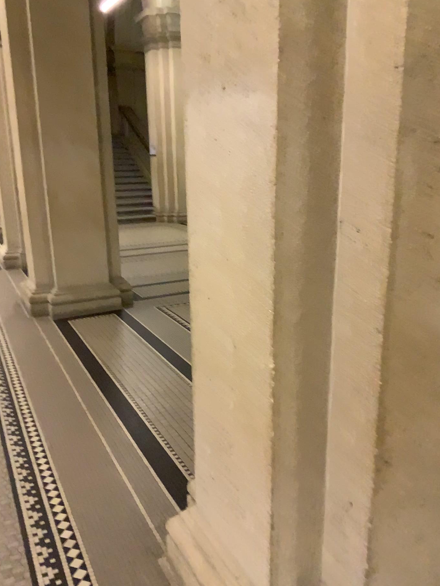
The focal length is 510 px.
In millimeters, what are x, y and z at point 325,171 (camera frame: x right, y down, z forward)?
(256, -296, 1245)

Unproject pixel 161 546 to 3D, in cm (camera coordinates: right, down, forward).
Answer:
(-24, 104, 211)

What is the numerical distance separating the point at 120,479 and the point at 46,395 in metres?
1.16

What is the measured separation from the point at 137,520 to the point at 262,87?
75.0 inches

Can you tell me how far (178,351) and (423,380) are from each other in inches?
122

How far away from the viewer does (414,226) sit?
3.85 ft

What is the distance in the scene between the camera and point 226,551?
1.70 meters

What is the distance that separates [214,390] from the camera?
5.43 ft

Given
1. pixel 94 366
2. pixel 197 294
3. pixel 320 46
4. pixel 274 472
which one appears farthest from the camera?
pixel 94 366

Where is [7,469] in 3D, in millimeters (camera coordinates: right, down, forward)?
(-1110, 923, 2673)

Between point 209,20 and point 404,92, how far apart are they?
58 cm

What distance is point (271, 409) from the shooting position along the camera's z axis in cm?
136

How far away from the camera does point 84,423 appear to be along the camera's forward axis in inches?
122

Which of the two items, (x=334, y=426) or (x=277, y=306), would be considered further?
(x=334, y=426)

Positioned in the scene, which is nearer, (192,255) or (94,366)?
(192,255)

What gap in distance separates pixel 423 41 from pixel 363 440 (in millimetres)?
938

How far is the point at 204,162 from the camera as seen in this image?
1.50m

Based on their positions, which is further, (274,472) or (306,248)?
(274,472)

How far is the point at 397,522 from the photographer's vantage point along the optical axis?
4.58 ft

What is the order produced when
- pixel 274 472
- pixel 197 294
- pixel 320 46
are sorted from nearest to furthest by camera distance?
1. pixel 320 46
2. pixel 274 472
3. pixel 197 294

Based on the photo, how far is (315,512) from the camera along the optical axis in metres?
1.50

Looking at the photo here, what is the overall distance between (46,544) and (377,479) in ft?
4.96

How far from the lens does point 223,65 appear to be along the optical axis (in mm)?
1317
